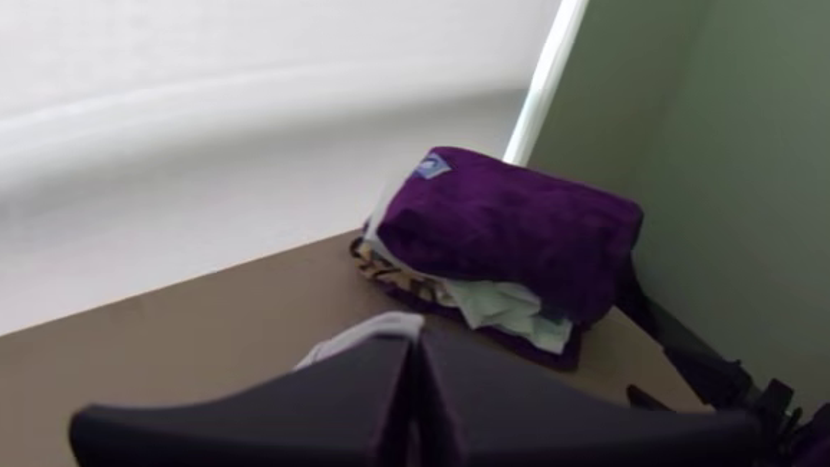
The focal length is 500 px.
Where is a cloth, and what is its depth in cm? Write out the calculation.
Pixel: (487, 222)
Edges: (396, 194), (623, 268)
Span in the image = sqrt((623 - 396)**2 + (268 - 194)**2) = 239 px
Real span ~ 29.1 cm
Distance = focal length * real span / span in the image = 500 * 29.1 / 239 = 60.9 cm
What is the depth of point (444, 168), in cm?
63.5
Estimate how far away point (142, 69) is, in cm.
47.3
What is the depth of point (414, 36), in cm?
72.1
